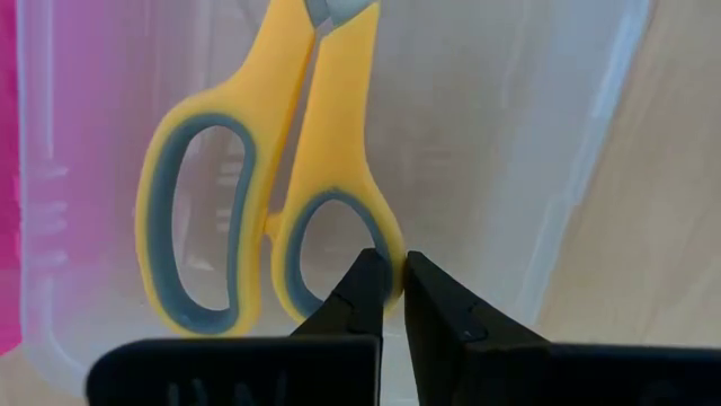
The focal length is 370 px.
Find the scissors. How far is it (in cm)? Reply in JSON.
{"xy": [249, 105], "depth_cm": 8.5}
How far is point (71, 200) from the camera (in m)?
0.118
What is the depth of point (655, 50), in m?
0.124
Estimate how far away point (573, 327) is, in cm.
14.8
